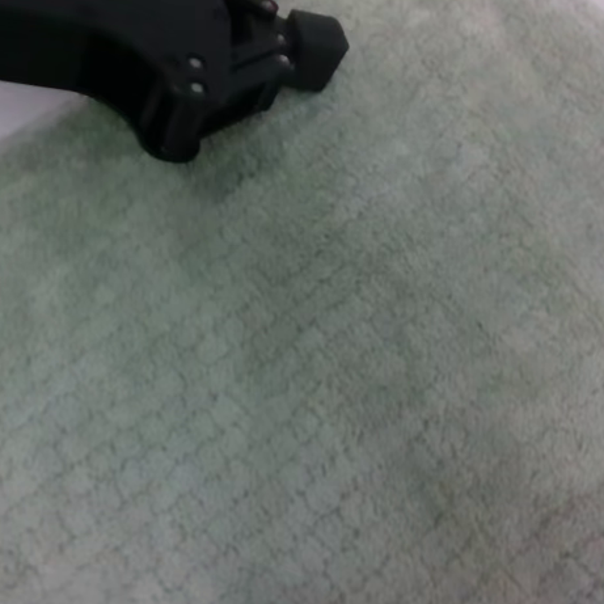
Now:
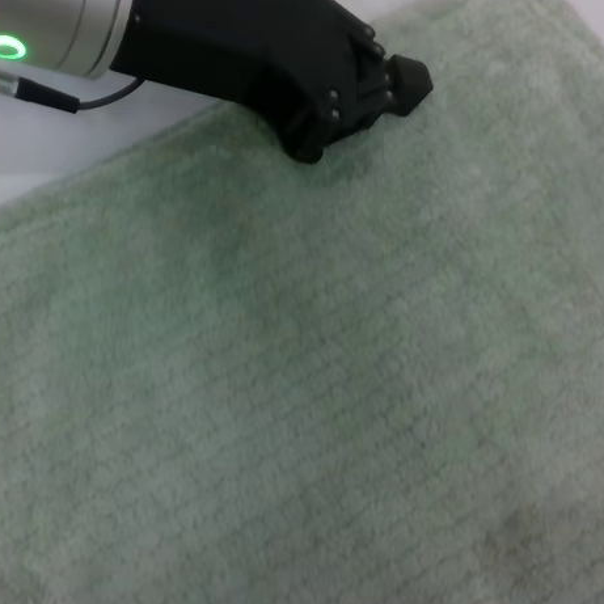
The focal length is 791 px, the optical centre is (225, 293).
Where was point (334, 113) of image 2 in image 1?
[195, 87]
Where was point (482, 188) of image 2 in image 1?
[413, 170]
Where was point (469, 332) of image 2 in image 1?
[410, 364]
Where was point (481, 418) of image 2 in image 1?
[435, 484]
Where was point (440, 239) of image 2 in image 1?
[362, 242]
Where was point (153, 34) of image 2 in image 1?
out of view
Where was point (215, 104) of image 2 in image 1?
[64, 101]
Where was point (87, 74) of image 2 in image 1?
out of view
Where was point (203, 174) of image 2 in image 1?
[50, 193]
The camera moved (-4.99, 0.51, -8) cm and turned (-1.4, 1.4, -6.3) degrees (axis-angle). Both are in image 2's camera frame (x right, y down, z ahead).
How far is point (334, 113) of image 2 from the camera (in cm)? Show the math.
Same point in image 1: (195, 87)
Lens distortion: small
Without the rotation = (195, 87) rotated by (1.4, -1.4, 6.3) degrees = (199, 63)
Parallax in x = 199 - 334 = -135 px
Pixels from centre = 199 - 225 = -26 px
Depth = (focal length × move right - pixels from centre × move ahead) / parallax = (791 × (-4.99) - (-26) × (-8)) / (-135) = (-3947.09 - 208) / (-135) = -4155.09 / (-135) = 30.8 cm
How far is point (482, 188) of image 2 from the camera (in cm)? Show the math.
Same point in image 1: (413, 170)
Lens distortion: small
Without the rotation = (413, 170) rotated by (1.4, -1.4, 6.3) degrees = (407, 171)
Parallax in x = 407 - 482 = -75 px
Pixels from centre = 407 - 225 = 182 px
Depth = (focal length × move right - pixels from centre × move ahead) / parallax = (791 × (-4.99) - 182 × (-8)) / (-75) = (-3947.09 - (-1456)) / (-75) = -2491.09 / (-75) = 33.2 cm
